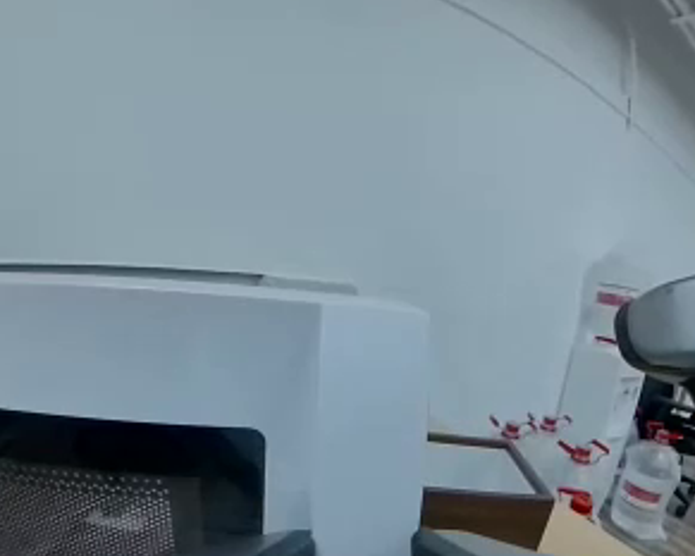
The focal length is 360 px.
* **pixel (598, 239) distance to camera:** 1.69 m
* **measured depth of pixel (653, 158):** 1.89 m
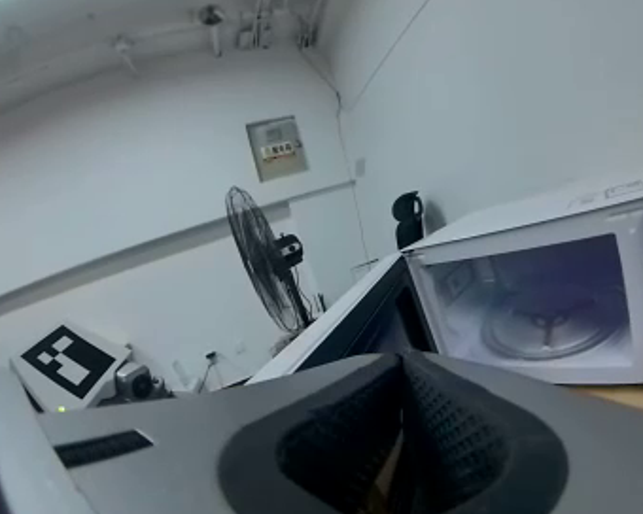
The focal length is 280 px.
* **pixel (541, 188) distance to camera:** 1.02 m
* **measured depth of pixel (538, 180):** 1.02 m
